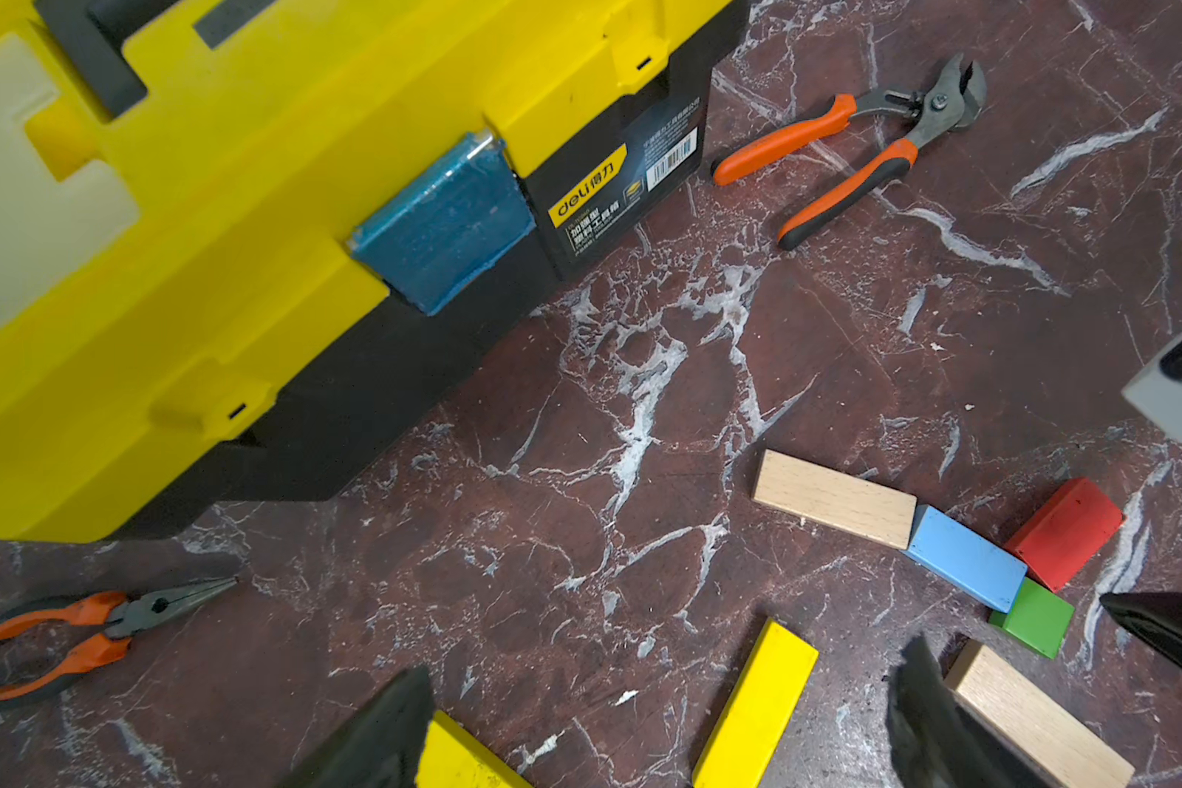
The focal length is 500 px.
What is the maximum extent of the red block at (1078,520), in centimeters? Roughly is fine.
6 cm

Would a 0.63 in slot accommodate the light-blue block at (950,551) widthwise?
no

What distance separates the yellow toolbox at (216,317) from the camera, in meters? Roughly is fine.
0.17 m

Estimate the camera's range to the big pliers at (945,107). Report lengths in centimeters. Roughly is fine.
34 cm

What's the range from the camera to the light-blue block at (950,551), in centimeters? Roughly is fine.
28 cm

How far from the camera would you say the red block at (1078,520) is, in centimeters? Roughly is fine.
28 cm

